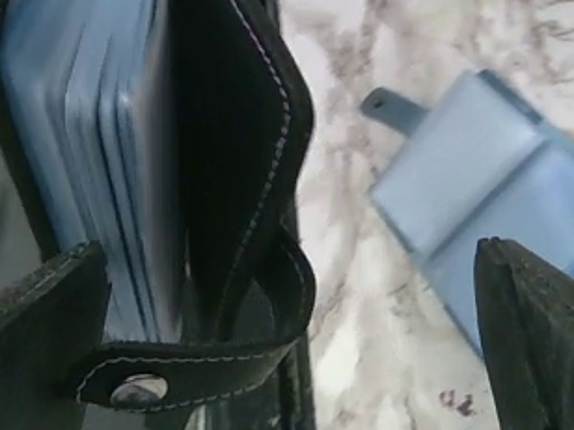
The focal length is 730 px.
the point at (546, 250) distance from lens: 336 millimetres
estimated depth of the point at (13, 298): 113 millimetres
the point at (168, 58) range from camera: 133 millimetres
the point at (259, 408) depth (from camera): 448 millimetres
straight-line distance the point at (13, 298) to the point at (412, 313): 303 millimetres
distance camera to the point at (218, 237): 148 millimetres
